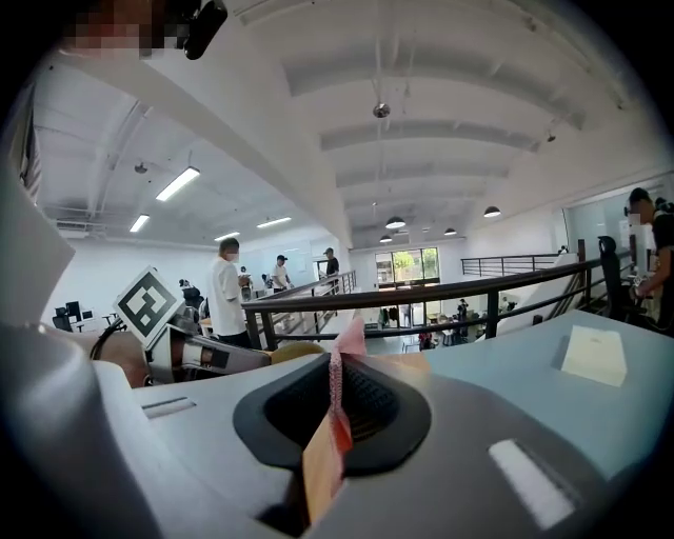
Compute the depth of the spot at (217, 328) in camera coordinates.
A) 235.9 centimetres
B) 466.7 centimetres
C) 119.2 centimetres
C) 119.2 centimetres
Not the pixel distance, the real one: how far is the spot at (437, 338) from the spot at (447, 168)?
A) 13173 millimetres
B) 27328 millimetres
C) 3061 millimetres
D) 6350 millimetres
D) 6350 millimetres
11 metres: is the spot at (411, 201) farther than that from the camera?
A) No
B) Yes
A) No
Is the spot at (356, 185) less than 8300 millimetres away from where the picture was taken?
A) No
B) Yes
B) Yes
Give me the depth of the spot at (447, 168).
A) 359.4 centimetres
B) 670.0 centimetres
A) 359.4 centimetres
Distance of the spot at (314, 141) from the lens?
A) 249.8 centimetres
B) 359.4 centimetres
A) 249.8 centimetres
